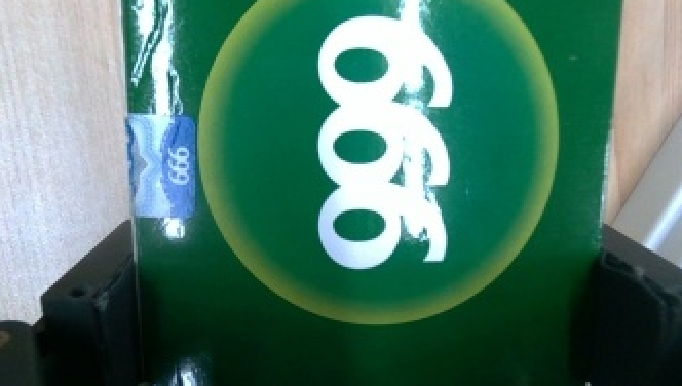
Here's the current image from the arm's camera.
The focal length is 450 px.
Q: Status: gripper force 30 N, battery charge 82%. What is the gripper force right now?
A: 30 N
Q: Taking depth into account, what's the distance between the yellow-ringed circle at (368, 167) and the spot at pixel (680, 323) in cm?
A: approximately 4.9 cm
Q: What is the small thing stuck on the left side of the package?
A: It is a shiny blue and silver sticker that looks like a security seal.
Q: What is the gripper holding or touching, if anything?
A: It appears to have a glossy green package between its black jaws.
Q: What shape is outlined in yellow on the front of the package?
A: A circle
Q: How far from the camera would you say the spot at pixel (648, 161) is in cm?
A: approximately 15.7 cm
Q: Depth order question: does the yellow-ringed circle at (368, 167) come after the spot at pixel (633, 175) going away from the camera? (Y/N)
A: N
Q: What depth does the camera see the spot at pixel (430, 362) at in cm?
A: approximately 6.3 cm
